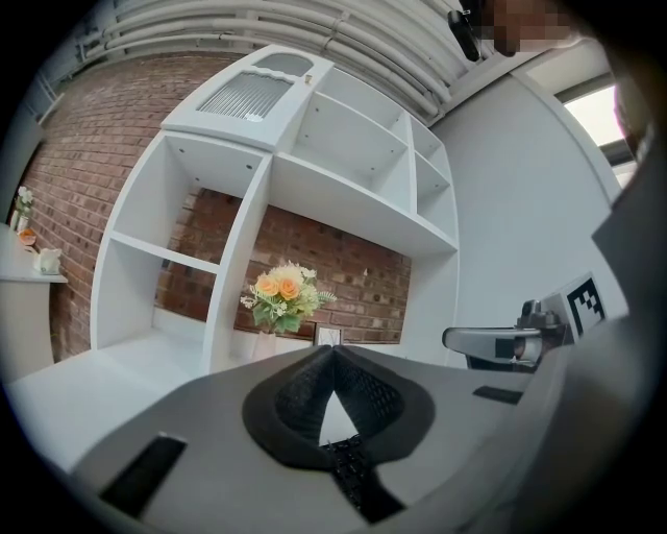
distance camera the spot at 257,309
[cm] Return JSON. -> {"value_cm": 27.2}
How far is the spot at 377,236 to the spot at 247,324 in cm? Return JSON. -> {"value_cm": 57.2}
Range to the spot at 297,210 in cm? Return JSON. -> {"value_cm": 50.2}
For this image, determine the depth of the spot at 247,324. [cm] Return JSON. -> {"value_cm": 49.4}
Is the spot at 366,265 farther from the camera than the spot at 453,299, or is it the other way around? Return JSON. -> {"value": "spot at 366,265"}
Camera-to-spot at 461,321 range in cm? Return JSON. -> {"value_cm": 45.7}
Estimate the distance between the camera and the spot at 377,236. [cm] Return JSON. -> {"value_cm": 57.4}
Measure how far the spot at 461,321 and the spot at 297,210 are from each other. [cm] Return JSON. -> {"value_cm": 70.0}
